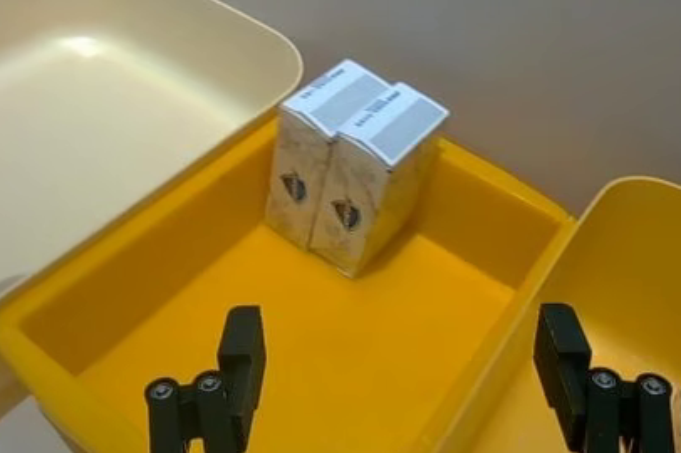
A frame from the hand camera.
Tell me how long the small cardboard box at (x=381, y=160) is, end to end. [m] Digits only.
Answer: 0.112
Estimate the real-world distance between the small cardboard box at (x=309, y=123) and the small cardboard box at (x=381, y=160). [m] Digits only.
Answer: 0.044
